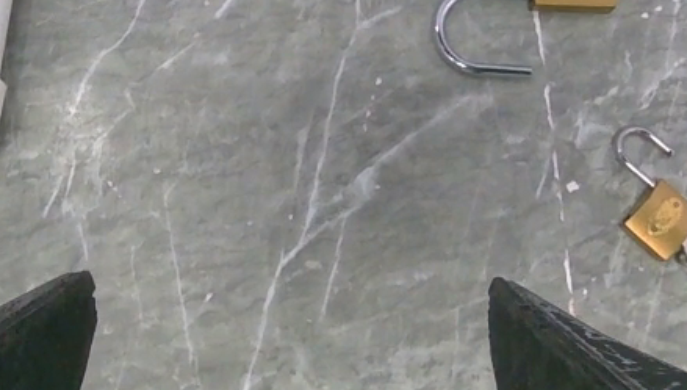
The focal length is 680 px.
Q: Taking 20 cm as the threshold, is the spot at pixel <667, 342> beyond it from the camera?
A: Yes.
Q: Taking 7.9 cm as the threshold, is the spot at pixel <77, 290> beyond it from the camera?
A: Yes.
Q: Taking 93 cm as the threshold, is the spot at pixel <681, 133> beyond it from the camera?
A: No.
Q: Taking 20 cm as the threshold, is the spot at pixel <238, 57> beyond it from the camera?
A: Yes.
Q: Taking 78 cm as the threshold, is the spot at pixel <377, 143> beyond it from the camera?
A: No.
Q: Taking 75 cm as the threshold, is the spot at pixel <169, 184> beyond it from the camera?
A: No.
